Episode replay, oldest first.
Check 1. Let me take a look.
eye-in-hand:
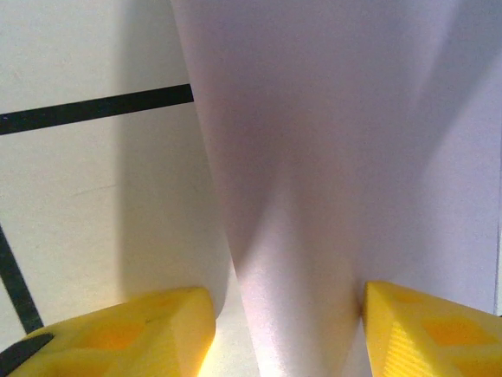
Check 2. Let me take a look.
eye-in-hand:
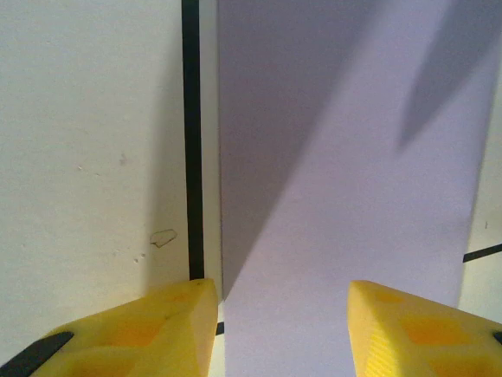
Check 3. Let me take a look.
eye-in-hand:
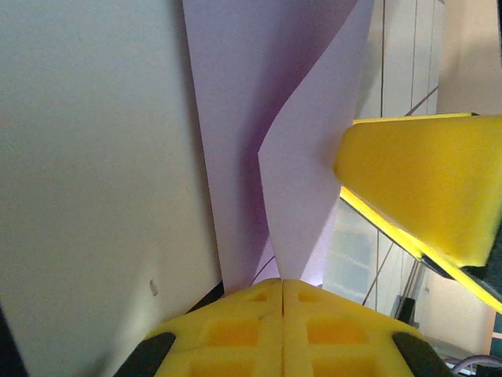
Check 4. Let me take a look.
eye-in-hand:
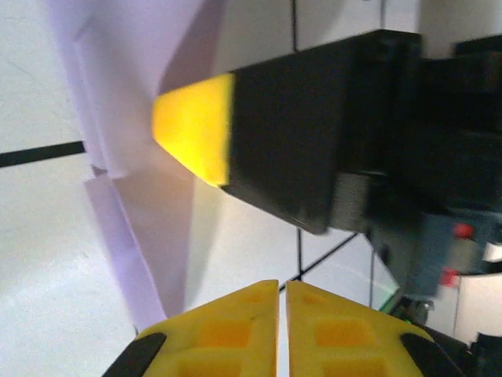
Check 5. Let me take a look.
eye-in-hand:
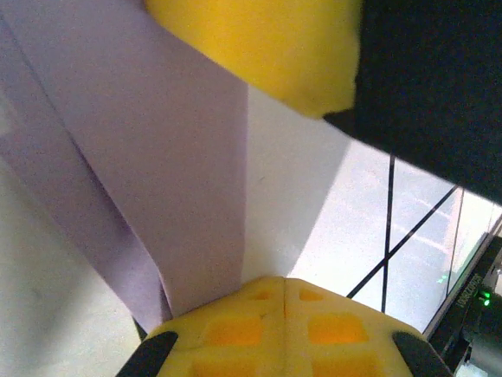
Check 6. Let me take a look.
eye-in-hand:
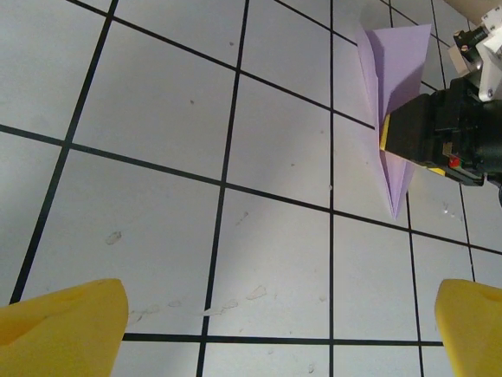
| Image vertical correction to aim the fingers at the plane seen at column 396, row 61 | Up |
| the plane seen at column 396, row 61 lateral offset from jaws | Right 13 cm |
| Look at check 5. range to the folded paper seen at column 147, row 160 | 6 cm |
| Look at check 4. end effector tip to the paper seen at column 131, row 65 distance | 9 cm |
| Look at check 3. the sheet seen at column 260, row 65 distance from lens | 9 cm |
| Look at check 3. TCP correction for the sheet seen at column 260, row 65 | Left 1 cm; up 6 cm |
